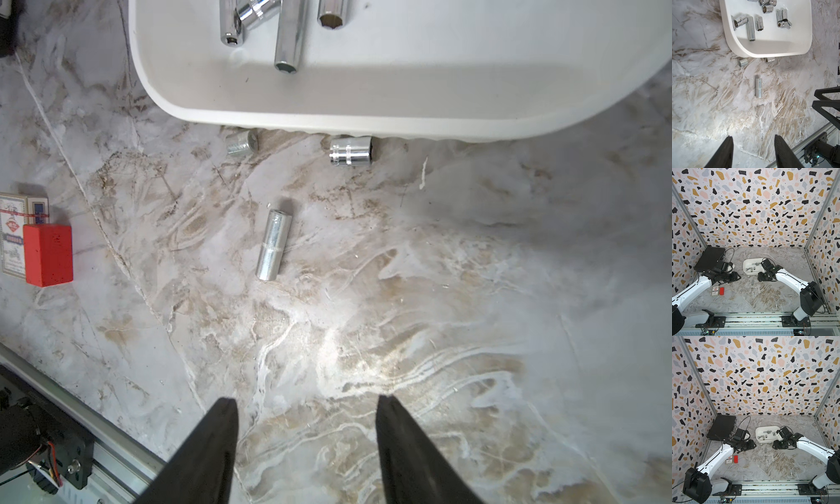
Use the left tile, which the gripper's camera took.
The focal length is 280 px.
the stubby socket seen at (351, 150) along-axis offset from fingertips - 124mm
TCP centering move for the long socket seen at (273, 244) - Left: 27mm; up: 0mm
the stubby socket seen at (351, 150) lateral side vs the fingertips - Right
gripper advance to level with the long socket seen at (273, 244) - 122mm
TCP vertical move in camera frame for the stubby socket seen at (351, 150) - Up
